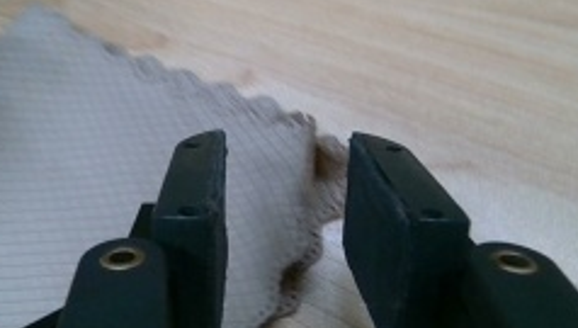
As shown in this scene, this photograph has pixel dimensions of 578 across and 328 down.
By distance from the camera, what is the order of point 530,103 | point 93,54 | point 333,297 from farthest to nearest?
point 93,54 > point 530,103 > point 333,297

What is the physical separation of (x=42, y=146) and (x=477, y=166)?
0.122 m

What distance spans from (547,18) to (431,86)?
0.042m

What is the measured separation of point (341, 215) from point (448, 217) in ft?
0.211

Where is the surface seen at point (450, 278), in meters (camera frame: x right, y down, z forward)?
(0.021, 0.015, 0.073)

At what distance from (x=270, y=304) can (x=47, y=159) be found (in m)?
0.079

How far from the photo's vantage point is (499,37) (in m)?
0.157

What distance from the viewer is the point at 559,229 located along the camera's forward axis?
0.129m

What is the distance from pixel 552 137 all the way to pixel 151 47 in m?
0.118

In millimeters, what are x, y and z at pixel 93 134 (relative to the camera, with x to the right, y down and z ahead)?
(-58, -9, 152)

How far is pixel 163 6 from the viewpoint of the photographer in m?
0.175

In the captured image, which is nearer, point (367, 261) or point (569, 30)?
point (367, 261)

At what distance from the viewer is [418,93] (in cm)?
15.0

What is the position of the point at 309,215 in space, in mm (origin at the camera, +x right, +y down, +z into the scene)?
(5, 13, 135)

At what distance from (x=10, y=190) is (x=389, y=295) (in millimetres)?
117

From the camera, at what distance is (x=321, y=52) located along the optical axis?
0.525 feet

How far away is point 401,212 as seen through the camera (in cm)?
7.3

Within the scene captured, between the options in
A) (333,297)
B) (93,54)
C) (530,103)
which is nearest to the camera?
(333,297)

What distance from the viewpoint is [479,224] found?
131mm

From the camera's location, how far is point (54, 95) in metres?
0.160

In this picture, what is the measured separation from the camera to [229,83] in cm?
15.7

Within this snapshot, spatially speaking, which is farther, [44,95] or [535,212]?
[44,95]

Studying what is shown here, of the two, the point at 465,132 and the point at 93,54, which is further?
the point at 93,54
